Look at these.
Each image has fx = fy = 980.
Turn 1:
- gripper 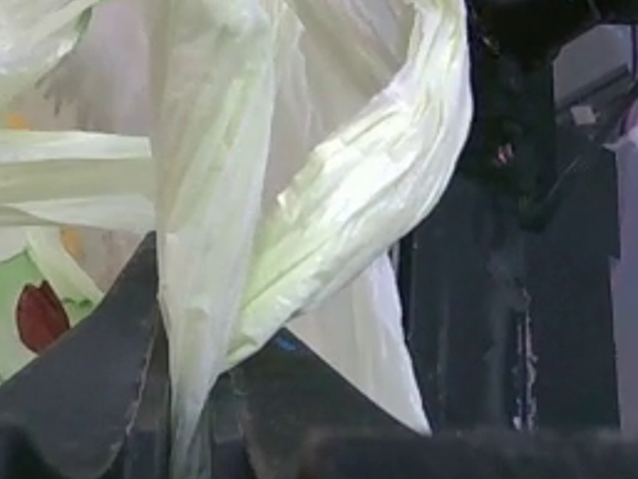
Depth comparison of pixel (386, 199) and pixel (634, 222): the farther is pixel (634, 222).
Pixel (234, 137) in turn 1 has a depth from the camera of 9.5 cm.
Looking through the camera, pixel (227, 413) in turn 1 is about 8.3 cm away.
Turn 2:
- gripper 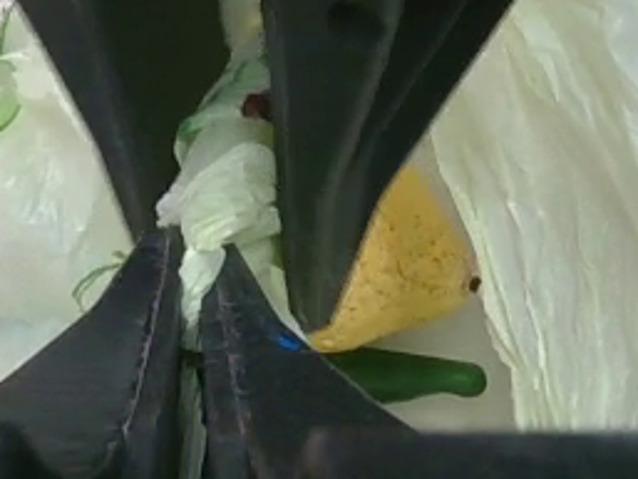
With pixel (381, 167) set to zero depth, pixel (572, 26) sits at 4.5 cm.
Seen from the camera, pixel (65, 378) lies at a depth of 8.9 cm.
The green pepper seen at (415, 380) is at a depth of 30.3 cm.
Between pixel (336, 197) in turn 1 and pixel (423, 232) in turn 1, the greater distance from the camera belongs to pixel (423, 232) in turn 1.
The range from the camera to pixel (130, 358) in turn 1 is 9.5 cm.
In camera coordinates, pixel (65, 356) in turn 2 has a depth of 9.5 cm.
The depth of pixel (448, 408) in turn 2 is 32.8 cm.
